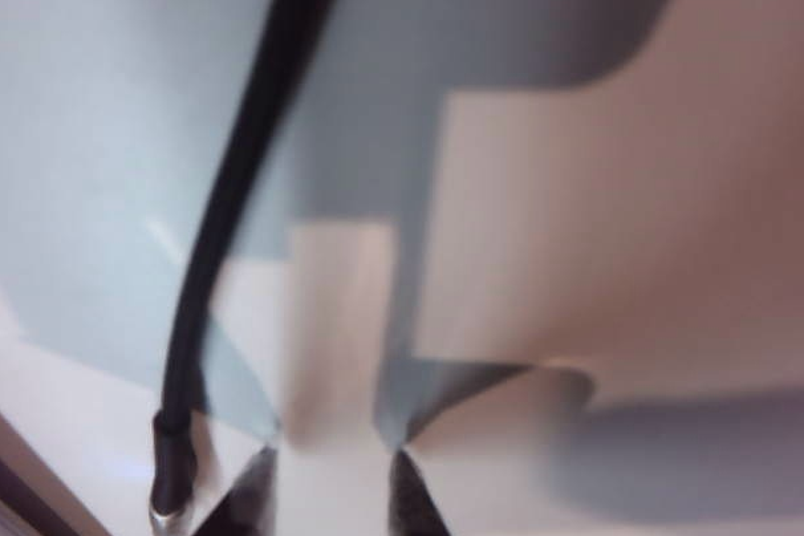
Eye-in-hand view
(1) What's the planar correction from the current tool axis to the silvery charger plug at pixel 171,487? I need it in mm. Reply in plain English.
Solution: The planar move that aligns the end effector with the silvery charger plug at pixel 171,487 is 31 mm to the left and 19 mm down.
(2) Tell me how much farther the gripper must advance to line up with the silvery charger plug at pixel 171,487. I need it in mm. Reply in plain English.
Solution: The remaining forward travel before the fingers are even with the silvery charger plug at pixel 171,487 is 7 mm.
